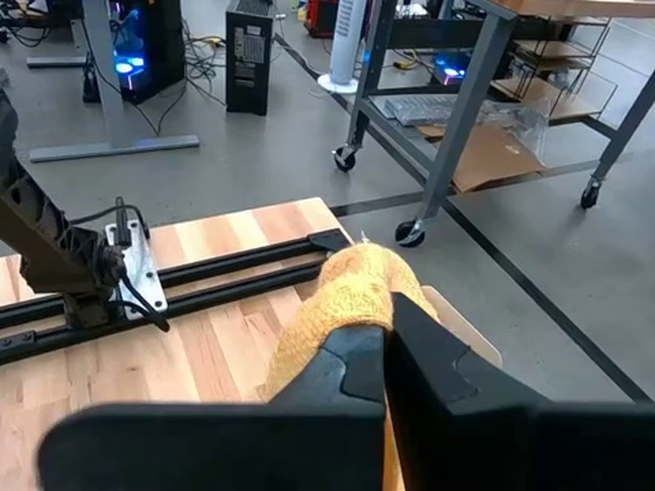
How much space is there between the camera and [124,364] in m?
0.55

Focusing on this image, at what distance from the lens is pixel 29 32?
9.297ft

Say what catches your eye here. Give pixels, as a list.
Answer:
- blue glow (124, 66)

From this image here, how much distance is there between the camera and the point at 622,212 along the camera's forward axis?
2438 millimetres

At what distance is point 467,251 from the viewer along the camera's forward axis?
1.99 m

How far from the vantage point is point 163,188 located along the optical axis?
1.98 metres

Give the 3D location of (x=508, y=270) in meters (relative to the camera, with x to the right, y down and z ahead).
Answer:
(0.797, 0.111, 1.927)

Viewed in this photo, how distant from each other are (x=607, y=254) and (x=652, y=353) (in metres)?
0.58

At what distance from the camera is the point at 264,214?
792mm

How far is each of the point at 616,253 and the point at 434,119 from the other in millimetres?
1182

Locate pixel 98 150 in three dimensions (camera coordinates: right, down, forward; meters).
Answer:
(-1.055, -0.439, 2.055)

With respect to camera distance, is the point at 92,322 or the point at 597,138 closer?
the point at 92,322

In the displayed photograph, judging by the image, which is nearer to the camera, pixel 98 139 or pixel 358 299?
pixel 358 299

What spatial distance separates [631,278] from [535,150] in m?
0.76

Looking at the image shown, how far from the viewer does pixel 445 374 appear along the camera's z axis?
0.07 metres

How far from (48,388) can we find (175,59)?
256.9cm

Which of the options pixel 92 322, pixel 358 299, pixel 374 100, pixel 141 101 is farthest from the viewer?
pixel 141 101

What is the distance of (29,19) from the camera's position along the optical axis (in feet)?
8.85
